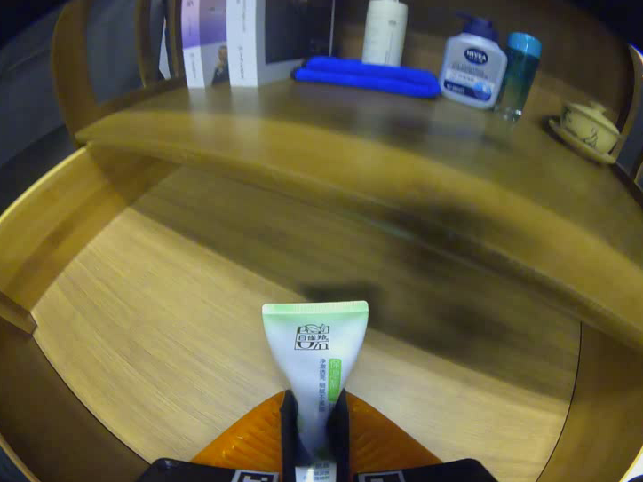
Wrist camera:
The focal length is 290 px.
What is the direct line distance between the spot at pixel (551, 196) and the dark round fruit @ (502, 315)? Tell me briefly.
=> This photo doesn't show any dark round fruit.
What distance separates the spot at pixel (202, 422) from the camera? Tell me briefly.
=> 13 cm or so.
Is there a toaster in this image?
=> No
Where in the image can you see a tube?
=> (316, 354)
Where in the image can you see the folded blue cloth?
=> (368, 76)
